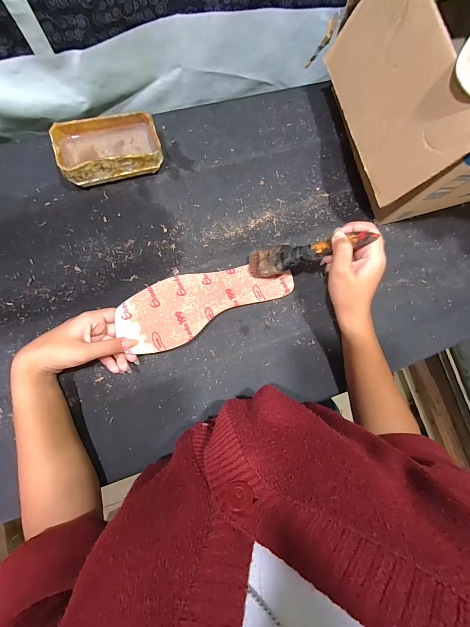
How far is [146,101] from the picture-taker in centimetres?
58.1

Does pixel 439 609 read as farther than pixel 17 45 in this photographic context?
No

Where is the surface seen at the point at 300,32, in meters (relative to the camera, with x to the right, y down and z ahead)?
(0.129, -0.555, 0.545)

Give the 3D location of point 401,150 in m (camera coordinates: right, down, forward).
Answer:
(0.193, -0.190, 0.320)

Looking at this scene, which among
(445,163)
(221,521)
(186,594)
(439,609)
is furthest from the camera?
(445,163)

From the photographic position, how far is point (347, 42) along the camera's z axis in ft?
1.15

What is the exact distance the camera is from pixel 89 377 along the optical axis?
350 millimetres

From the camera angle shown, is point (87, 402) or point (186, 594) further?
point (87, 402)

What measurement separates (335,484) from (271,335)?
0.718 feet

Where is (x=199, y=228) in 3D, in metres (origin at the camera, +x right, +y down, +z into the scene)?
(-0.053, -0.130, 0.420)

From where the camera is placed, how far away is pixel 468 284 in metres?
0.44

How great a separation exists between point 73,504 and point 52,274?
28.9cm

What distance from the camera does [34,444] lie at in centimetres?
28.1

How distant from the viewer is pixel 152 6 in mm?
454

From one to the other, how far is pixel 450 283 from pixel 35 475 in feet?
1.97

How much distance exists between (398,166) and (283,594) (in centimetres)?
40.8

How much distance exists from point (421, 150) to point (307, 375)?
296 mm

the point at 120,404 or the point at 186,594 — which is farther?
the point at 120,404

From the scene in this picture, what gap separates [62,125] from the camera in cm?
34.4

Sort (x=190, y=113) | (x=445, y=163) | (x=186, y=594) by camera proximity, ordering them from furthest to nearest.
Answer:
(x=190, y=113), (x=445, y=163), (x=186, y=594)

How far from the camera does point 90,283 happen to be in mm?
384

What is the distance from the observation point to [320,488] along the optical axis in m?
0.18

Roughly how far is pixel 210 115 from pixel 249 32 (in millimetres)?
292
